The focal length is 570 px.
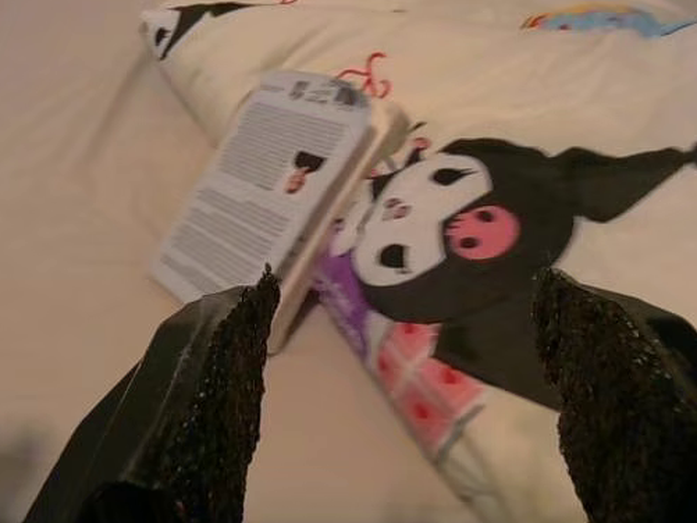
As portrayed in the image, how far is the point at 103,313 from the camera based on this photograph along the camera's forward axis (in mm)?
435

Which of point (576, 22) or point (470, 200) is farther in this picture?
point (576, 22)

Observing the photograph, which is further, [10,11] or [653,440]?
[10,11]

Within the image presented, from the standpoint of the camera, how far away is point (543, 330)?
109 millimetres

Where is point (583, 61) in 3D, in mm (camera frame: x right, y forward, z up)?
(168, 401, 143)

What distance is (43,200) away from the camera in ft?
1.719

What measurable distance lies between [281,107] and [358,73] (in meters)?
0.069

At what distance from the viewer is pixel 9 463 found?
1.211 ft

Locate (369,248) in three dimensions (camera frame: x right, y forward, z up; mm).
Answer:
(12, 345, 8)

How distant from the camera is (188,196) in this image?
19.94 inches

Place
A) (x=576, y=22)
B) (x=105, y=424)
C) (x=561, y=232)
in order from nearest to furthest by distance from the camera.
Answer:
(x=105, y=424)
(x=561, y=232)
(x=576, y=22)

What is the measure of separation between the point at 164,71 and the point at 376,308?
36.6cm

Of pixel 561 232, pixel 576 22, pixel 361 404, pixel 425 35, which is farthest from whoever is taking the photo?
pixel 576 22

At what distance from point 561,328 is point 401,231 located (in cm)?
24.2

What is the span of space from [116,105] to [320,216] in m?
0.362

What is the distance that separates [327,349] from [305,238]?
0.080 m

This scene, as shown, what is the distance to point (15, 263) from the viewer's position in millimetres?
476

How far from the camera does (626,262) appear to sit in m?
0.294

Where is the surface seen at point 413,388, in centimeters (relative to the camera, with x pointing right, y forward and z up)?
(3.4, 30.0, -6.7)

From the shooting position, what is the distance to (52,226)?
0.502m

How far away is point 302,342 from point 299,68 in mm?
225

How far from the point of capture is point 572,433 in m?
0.093

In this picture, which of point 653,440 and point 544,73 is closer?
point 653,440
